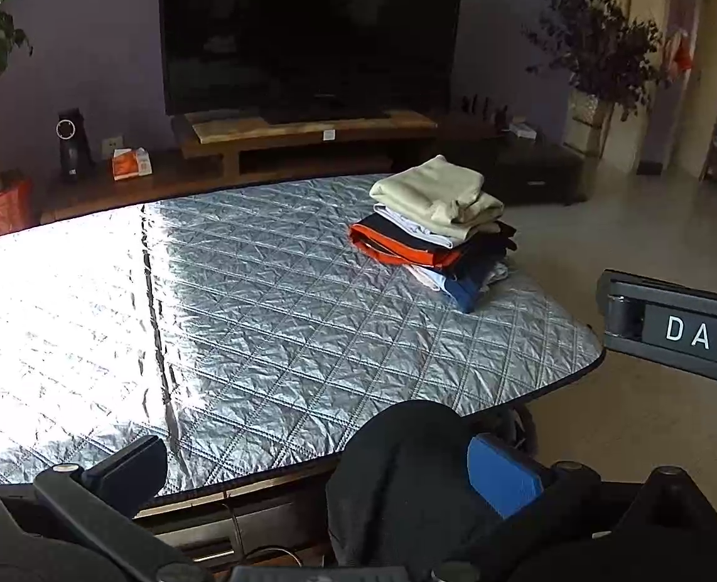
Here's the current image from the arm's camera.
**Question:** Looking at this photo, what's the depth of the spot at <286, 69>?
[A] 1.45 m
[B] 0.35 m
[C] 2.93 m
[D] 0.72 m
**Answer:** A

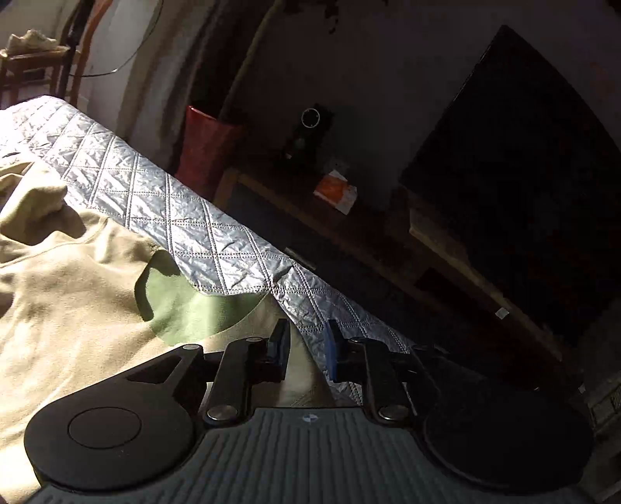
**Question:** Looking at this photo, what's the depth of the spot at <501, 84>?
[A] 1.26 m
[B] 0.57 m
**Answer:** B

